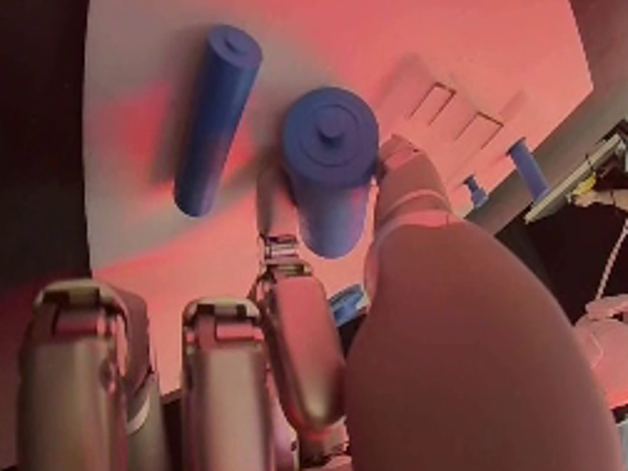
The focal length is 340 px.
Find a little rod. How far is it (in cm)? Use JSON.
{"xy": [215, 120], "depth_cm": 7.7}
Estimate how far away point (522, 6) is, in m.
0.125
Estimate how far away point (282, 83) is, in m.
0.100
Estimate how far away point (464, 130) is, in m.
0.150
